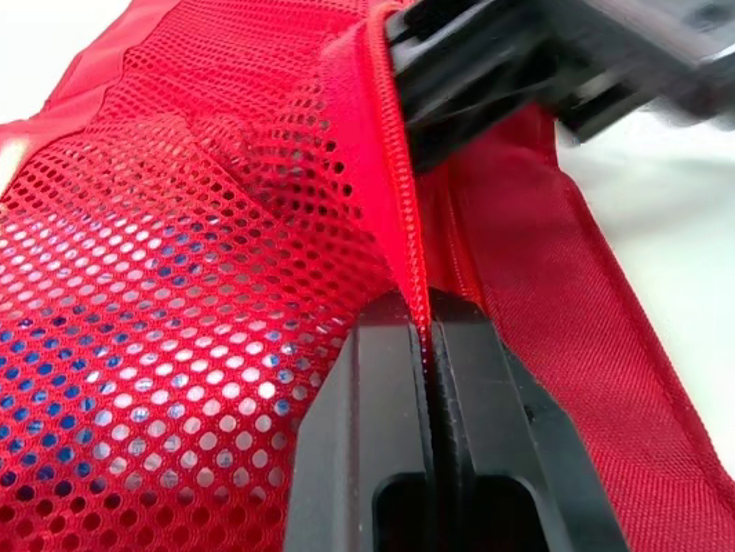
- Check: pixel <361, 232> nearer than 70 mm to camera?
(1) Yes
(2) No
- (2) No
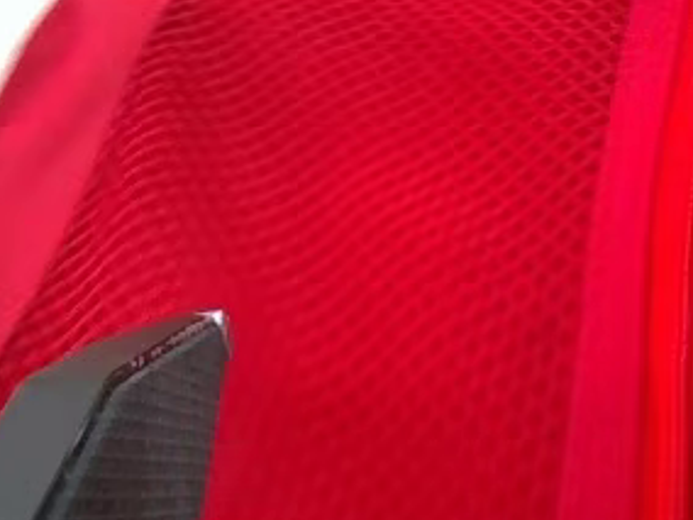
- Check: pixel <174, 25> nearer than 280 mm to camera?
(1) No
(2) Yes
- (2) Yes
